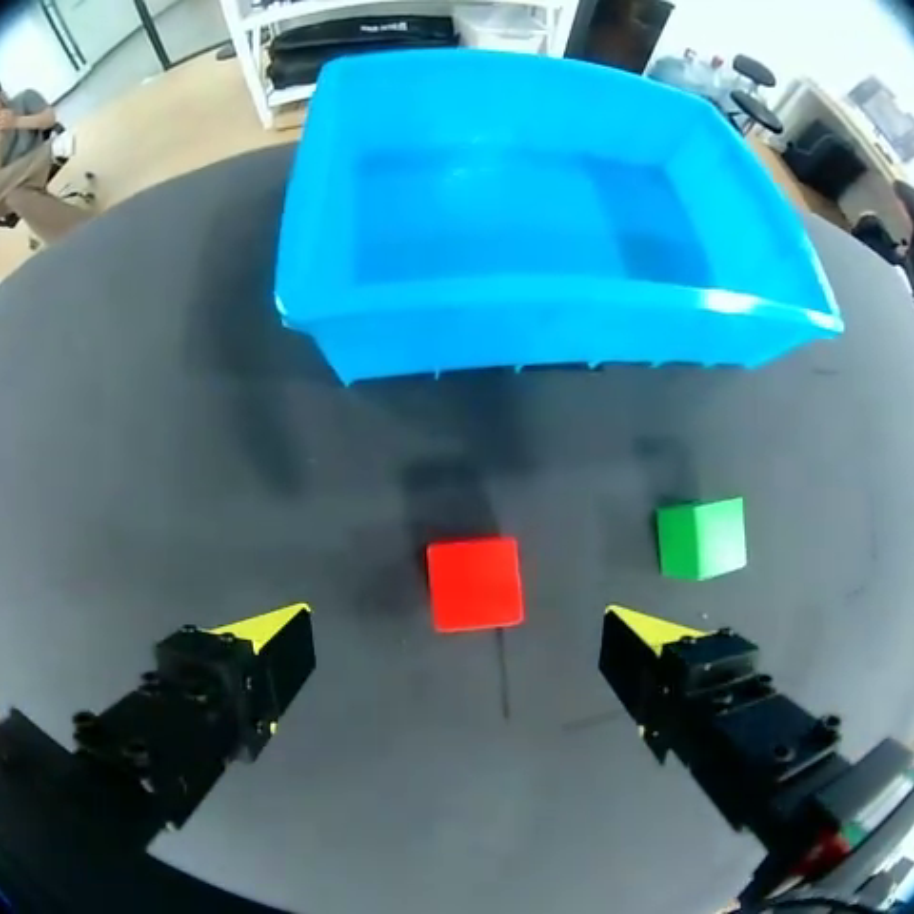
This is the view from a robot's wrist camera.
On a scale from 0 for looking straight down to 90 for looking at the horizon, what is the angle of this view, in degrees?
11°
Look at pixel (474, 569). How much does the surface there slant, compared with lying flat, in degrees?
3°
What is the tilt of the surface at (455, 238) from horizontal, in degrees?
2°
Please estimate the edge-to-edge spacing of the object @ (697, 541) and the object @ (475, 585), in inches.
3 inches
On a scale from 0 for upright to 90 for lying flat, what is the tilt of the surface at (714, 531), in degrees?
88°
